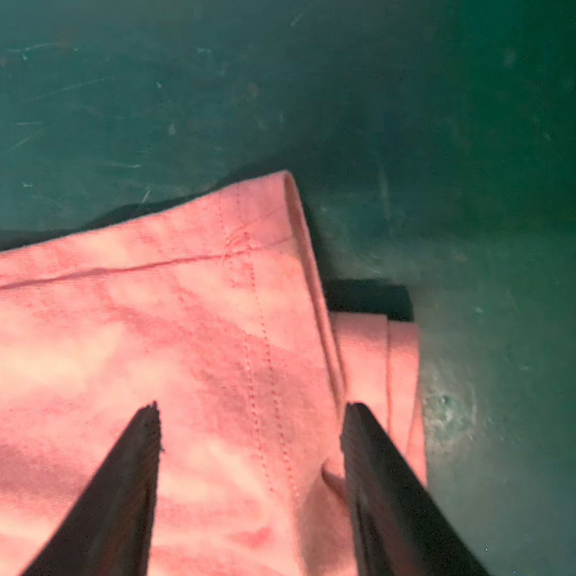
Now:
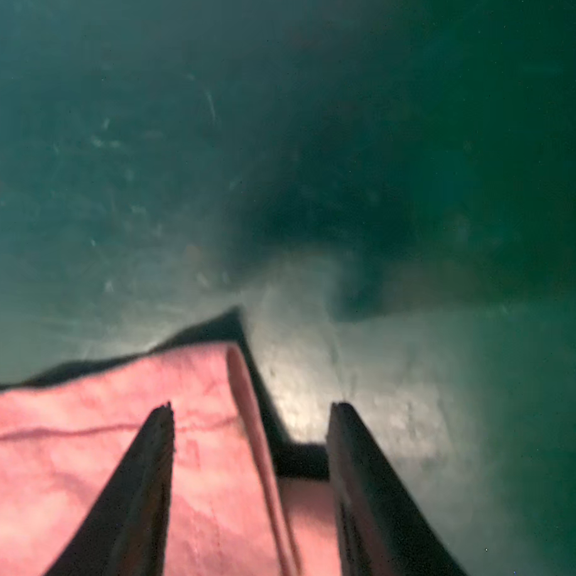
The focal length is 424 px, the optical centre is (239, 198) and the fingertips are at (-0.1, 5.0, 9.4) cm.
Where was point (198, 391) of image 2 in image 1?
[255, 215]
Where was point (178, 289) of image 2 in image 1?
[237, 130]
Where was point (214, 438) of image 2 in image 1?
[269, 259]
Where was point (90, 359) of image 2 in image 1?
[149, 202]
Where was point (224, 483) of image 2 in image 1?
[276, 303]
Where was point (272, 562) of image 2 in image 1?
[321, 372]
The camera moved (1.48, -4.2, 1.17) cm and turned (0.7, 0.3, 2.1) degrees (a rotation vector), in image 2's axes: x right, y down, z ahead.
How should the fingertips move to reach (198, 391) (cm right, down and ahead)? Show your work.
In image 1: (255, 215)
Lens distortion: small
With the camera's turn undone = (255, 215) rotated by (-0.7, -0.3, -2.1) degrees = (253, 220)
Parallax in y = 220 - 391 = -171 px
Pixels from centre = 220 - 198 = 22 px
Depth = (focal length * move down - pixels from centre * move ahead) / parallax = (424 * (-4.2) - 22 * 1.17) / (-171) = (-1780.8 - 25.74) / (-171) = -1806.54 / (-171) = 10.6 cm
Right of the camera: about -1.0 cm
Down from the camera: about 4.5 cm
Offset = (right, down, depth) - fingertips = (-1.0, 4.5, 10.6) - (-0.1, 5.0, 9.4) = (-0.9, -0.5, 1.2) cm
Between the fingers? maybe
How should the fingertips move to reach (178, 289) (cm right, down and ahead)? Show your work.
In image 1: (237, 130)
Lens distortion: small
With the camera's turn undone = (237, 130) rotated by (-0.7, -0.3, -2.1) degrees = (232, 135)
Parallax in y = 135 - 289 = -154 px
Pixels from centre = 135 - 198 = -63 px
Depth = (focal length * move down - pixels from centre * move ahead) / parallax = (424 * (-4.2) - (-63) * 1.17) / (-154) = (-1780.8 - (-73.71)) / (-154) = -1707.09 / (-154) = 11.1 cm
Right of the camera = (x - centre x) * depth / focal length = (178 - 239) * 11.1 / 424 = -1.6 cm
Down from the camera = (y - centre y) * depth / focal length = (289 - 198) * 11.1 / 424 = 2.4 cm
Offset = (right, down, depth) - fingertips = (-1.6, 2.4, 11.1) - (-0.1, 5.0, 9.4) = (-1.5, -2.6, 1.7) cm
Between the fingers? no
